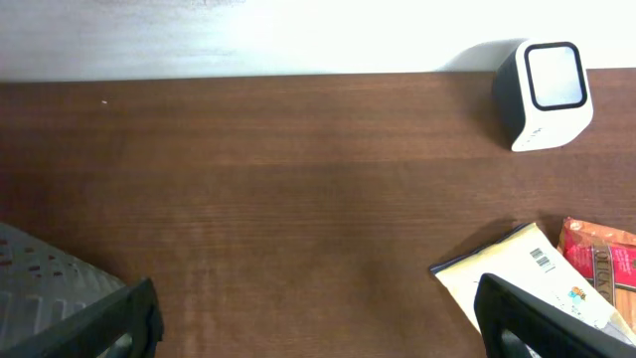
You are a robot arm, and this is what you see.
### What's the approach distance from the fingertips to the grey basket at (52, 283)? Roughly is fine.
roughly 9 cm

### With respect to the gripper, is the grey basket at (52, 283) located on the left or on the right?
left

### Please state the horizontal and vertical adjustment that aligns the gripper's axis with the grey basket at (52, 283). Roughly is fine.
left: 18 cm, then down: 9 cm

